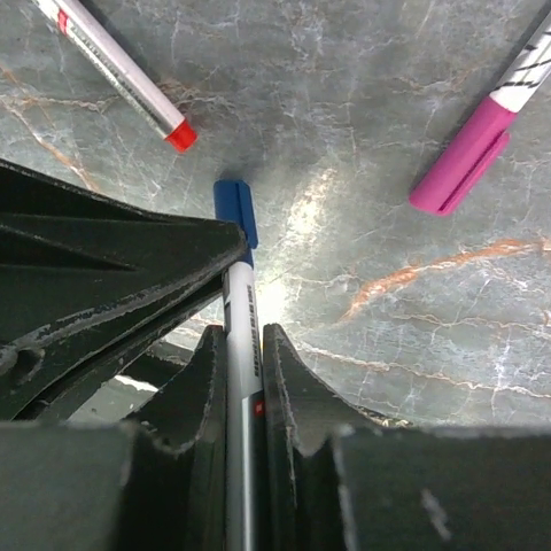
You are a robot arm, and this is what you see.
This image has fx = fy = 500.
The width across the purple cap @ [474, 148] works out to 0.014 m.
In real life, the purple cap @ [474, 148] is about 0.039 m long.
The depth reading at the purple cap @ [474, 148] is 0.155 m.
